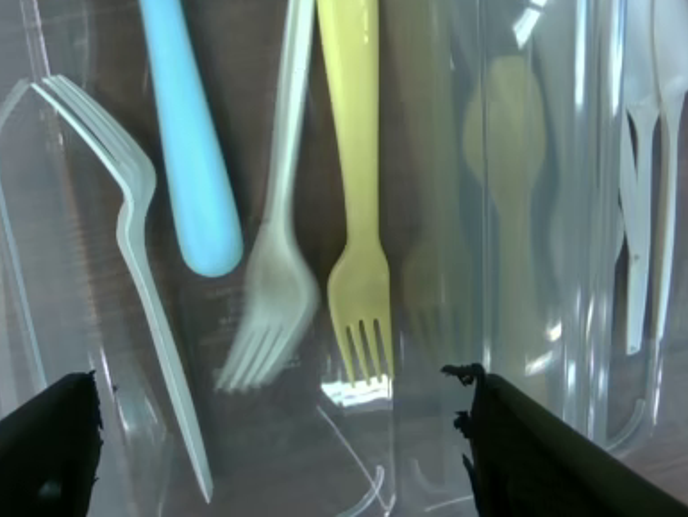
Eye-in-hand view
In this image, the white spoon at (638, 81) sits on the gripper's right.
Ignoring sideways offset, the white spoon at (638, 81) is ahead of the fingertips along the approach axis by 6.4 inches.
